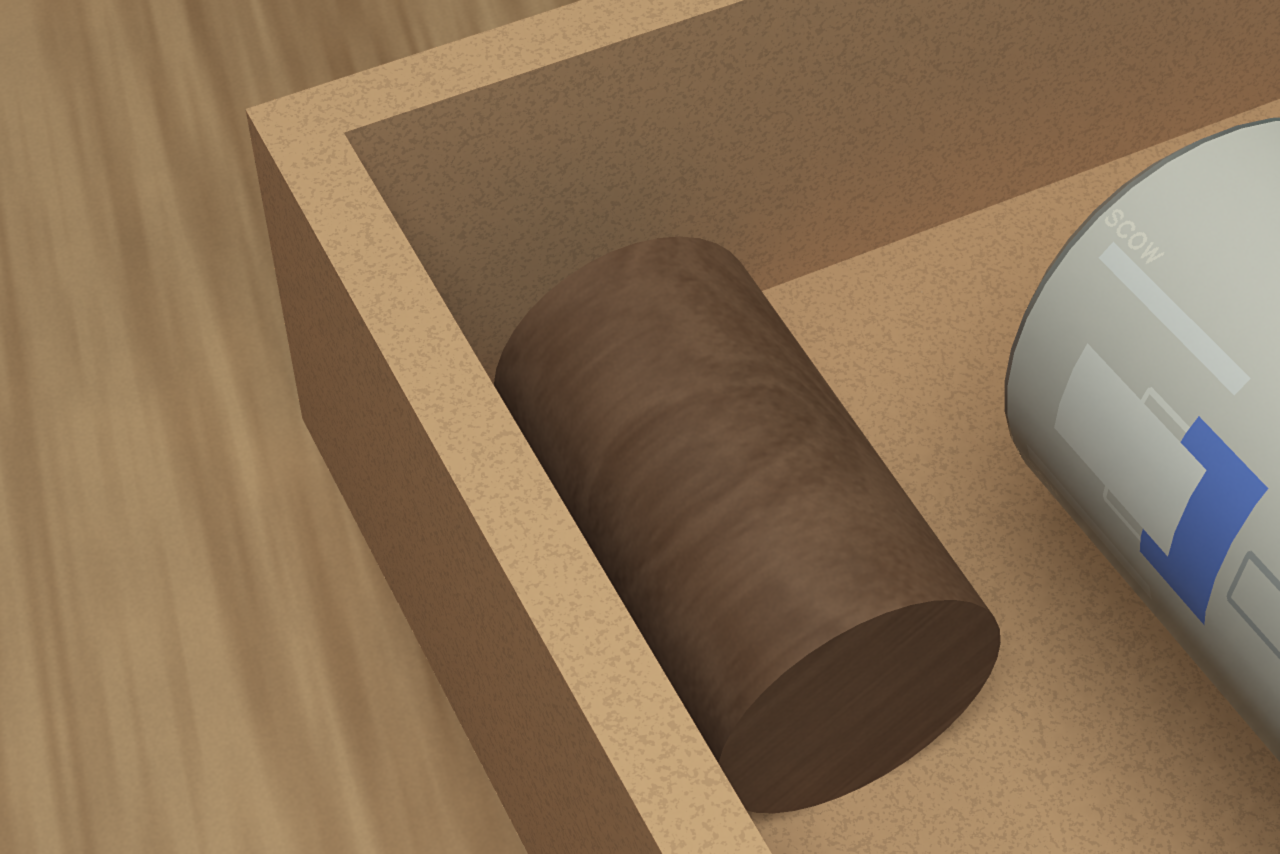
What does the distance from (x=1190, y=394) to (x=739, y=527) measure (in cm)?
7.4

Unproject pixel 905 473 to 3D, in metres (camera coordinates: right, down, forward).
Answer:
(0.046, 0.008, 0.402)

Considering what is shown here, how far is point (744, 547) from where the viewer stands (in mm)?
335

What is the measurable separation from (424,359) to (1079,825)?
12.6 centimetres

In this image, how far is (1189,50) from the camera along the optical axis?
43.6 cm

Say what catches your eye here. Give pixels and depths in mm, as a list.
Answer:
- cylinder (745, 523): 337 mm

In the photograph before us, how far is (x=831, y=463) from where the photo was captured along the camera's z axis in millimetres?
345

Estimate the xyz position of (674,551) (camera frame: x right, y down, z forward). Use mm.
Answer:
(5, 18, 341)

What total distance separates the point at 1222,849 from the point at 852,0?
14.9cm

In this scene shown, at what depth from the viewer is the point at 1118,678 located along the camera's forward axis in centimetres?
37.5

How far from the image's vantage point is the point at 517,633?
0.307 metres

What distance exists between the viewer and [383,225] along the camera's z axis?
34.0cm

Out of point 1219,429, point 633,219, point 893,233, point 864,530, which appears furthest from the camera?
point 893,233

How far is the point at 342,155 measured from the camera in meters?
0.350

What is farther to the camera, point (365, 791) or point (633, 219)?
point (633, 219)

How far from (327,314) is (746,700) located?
0.088m

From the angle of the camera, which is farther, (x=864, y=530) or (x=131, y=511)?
(x=131, y=511)

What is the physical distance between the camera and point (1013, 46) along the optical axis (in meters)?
0.412
